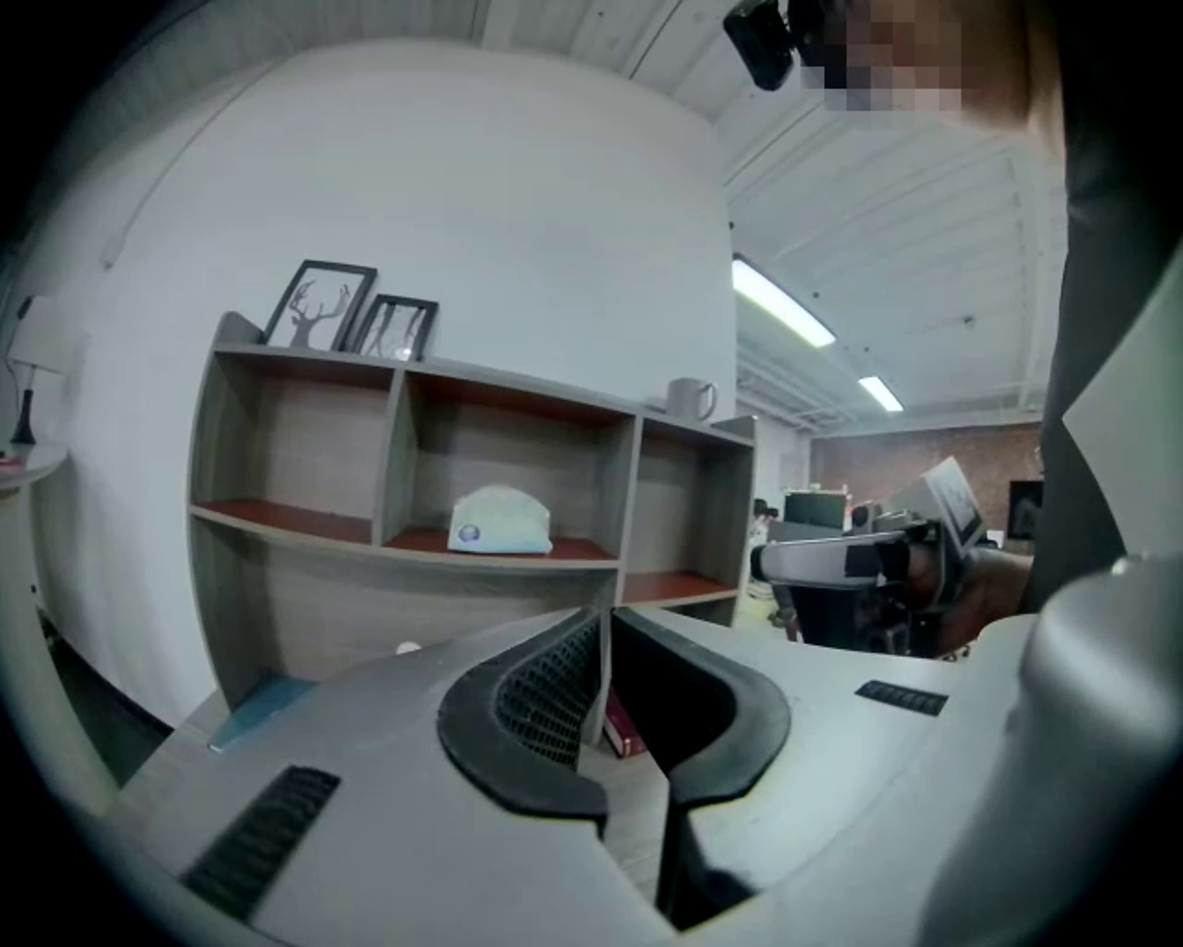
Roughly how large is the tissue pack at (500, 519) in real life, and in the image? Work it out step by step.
Real span: about 12.4 cm
Edge pixels: (451, 519), (549, 519)
Span in pixels = 549 - 451 = 98 px
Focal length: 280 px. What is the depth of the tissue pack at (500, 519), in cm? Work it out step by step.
Distance from the camera = focal length * real span / span in pixels = 280 * 12.4 / 98 = 35.4 cm
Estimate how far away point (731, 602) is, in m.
0.467
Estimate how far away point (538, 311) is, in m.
0.466
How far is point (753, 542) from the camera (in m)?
2.556
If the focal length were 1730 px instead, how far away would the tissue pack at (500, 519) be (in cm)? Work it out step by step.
Distance from the camera = focal length * real span / span in pixels = 1730 * 12.4 / 98 = 218.9 cm
